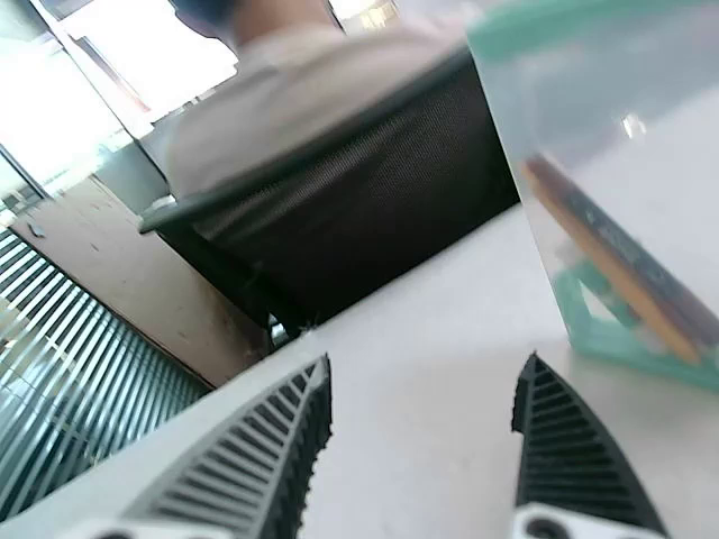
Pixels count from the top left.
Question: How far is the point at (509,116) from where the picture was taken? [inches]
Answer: 9.6

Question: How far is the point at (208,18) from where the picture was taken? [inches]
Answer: 24.1

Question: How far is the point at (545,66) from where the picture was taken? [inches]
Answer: 8.4

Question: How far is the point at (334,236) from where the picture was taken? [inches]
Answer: 22.7

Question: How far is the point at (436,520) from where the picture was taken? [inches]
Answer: 11.7

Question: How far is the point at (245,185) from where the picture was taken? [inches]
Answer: 21.0

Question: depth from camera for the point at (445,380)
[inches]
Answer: 15.3

